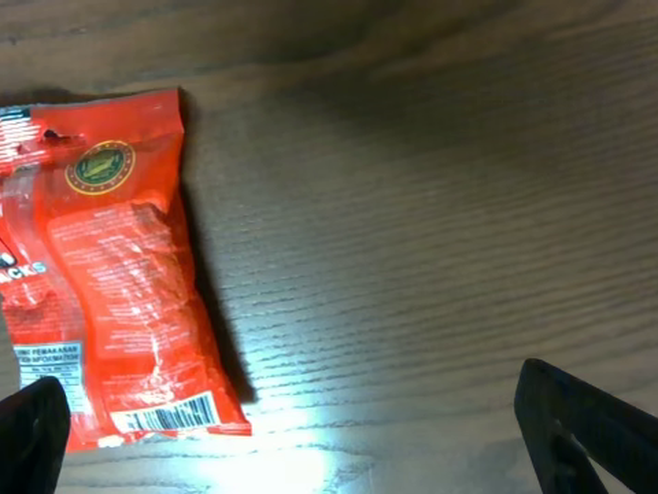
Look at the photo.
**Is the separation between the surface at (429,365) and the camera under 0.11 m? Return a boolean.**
false

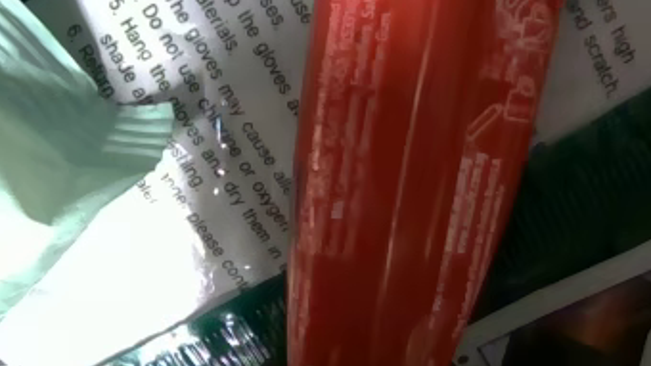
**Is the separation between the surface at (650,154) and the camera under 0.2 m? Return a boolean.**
true

